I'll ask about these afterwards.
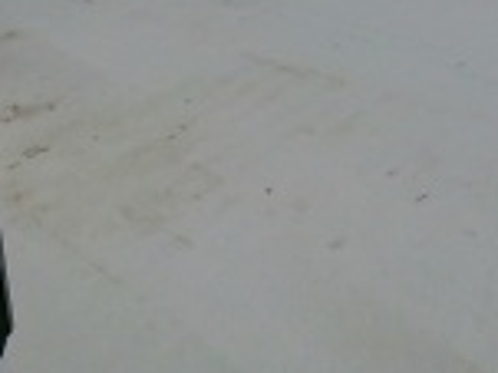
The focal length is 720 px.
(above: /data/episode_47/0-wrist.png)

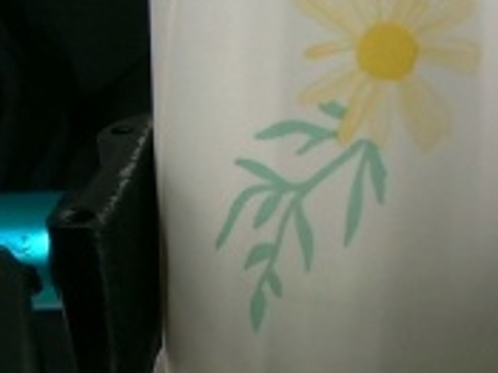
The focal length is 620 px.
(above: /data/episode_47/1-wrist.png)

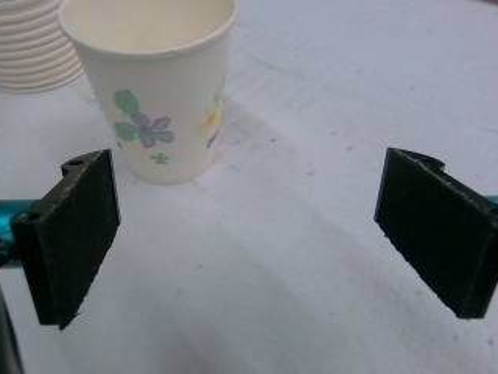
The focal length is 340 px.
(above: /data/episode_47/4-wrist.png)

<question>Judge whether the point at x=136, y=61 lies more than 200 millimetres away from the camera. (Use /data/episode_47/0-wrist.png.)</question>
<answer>Yes</answer>
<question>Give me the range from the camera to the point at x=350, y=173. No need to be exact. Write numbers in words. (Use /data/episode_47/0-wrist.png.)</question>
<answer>Two hundred nineteen millimetres</answer>
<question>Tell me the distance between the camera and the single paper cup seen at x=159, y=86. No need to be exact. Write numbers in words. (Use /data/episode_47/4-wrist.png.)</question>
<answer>One hundred twenty-two millimetres</answer>
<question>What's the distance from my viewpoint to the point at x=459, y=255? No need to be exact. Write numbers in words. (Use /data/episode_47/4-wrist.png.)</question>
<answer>Eighty-one millimetres</answer>
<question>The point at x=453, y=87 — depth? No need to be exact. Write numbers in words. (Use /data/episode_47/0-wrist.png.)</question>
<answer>Two hundred sixty-one millimetres</answer>
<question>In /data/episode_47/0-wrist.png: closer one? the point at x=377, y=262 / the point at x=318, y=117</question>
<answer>The point at x=377, y=262</answer>
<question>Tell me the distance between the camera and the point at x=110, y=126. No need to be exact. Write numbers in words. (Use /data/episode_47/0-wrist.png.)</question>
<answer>Two hundred fifty-one millimetres</answer>
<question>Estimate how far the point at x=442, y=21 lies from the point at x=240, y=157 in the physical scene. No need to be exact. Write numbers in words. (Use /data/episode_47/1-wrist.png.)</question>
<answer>Twenty-seven millimetres</answer>
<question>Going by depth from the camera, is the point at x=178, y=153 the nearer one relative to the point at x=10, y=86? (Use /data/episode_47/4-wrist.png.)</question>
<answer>Yes</answer>
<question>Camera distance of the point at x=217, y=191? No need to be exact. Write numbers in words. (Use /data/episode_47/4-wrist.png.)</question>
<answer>One hundred seventy-four millimetres</answer>
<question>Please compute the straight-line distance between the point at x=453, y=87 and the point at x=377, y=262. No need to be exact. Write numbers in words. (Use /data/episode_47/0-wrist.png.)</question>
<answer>One hundred one millimetres</answer>
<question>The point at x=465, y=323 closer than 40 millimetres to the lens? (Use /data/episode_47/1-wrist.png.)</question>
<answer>No</answer>
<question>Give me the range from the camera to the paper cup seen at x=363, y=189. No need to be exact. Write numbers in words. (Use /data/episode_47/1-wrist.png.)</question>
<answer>Sixty-eight millimetres</answer>
